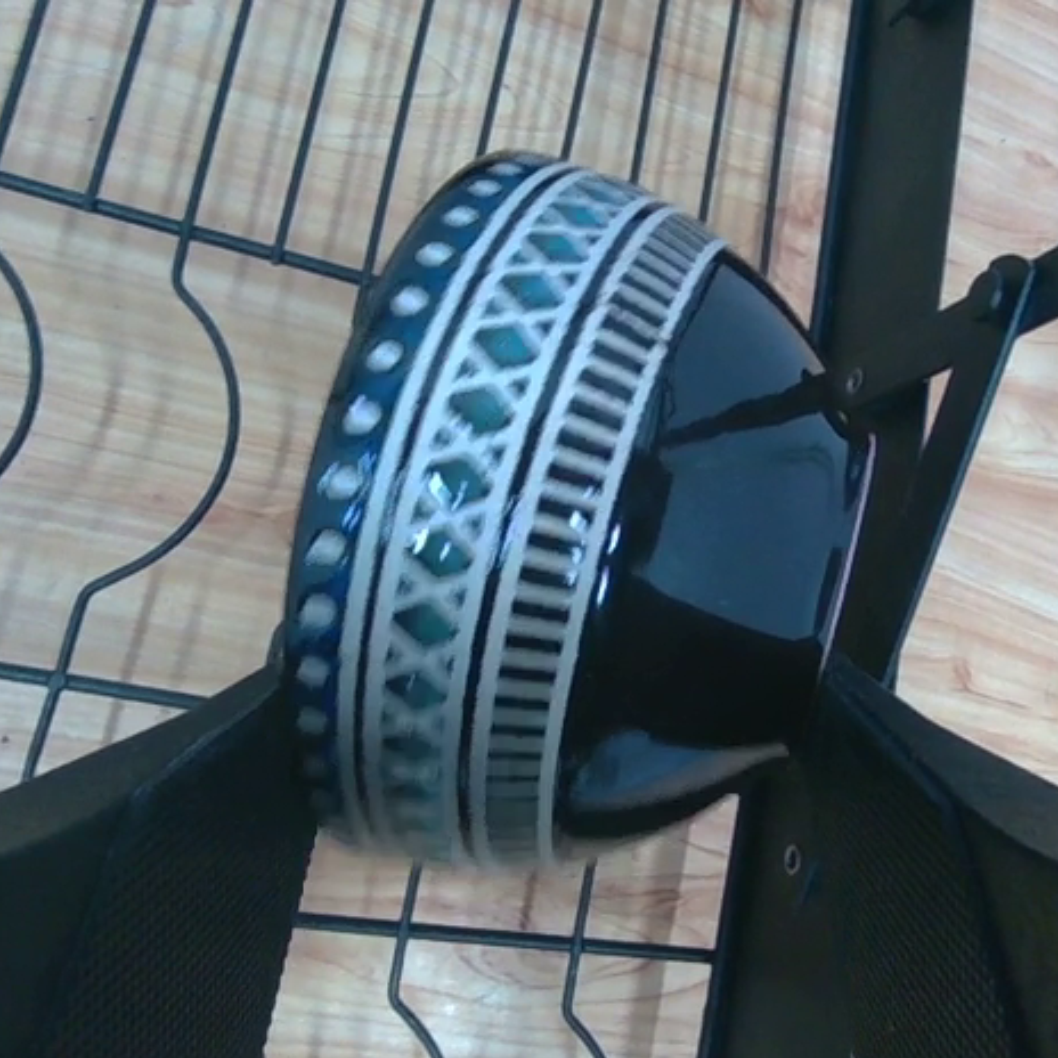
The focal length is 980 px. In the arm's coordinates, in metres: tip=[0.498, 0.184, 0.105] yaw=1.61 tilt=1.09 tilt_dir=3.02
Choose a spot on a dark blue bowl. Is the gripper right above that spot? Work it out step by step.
Dark blue bowl: pixel (582, 484)
Where the gripper would land: (565, 670)
Gap right in the image ≈ -0.012 m
Gap up in the image ≈ 0.014 m
Image right, in the arm's axes = (cos(yaw), sin(yaw)) = (cos(1.61), sin(1.61)) = (-0.039, 0.999)
Image up, in the arm's axes = (-sin(yaw), cos(yaw)) = (-0.999, -0.039)
Move = gap right · image right + gap up · image up = -0.012 · (-0.039, 0.999) + 0.014 · (-0.999, -0.039) = (-0.014, -0.013) m
Target = tip + move = (0.498, 0.184) + (-0.014, -0.013) = (0.484, 0.171) m
Distance to move = √((-0.014)² + (-0.013)²) = 0.019 m
Lined up (within 0.02 m)? 0.019 < 0.02, so yes
